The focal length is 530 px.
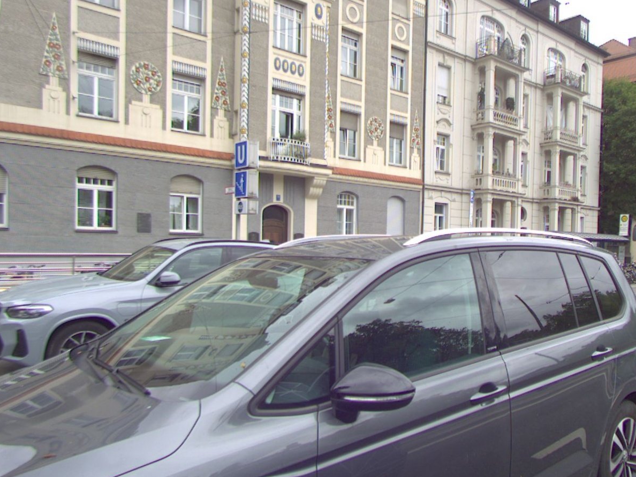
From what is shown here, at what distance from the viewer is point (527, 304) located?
343 centimetres

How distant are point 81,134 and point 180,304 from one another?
689 inches

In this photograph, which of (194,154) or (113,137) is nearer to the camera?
(113,137)

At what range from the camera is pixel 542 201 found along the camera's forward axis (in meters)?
35.5

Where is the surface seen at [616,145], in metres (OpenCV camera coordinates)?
(23.43, -7.05, 40.12)

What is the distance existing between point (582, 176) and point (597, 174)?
16.3 feet

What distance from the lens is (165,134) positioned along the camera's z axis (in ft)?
66.7

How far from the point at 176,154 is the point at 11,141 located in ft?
17.1

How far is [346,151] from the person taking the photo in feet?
84.4

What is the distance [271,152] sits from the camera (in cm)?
2199

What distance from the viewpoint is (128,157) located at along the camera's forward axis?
19600mm

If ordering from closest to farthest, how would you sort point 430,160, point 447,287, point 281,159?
point 447,287 → point 281,159 → point 430,160

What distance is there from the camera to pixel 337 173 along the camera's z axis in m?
24.9

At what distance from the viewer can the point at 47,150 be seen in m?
18.1

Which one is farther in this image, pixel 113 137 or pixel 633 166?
pixel 633 166

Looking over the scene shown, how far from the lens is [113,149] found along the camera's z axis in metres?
19.1

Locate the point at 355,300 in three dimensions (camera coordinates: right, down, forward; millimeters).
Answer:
(234, 364, 3202)

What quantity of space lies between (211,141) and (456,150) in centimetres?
1514

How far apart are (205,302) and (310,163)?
2025cm

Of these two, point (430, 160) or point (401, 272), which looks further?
point (430, 160)

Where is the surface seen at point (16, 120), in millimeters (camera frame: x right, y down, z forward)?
(-9378, -3546, 17563)

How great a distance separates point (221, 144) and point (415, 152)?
36.8ft

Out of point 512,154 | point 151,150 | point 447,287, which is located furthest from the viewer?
point 512,154
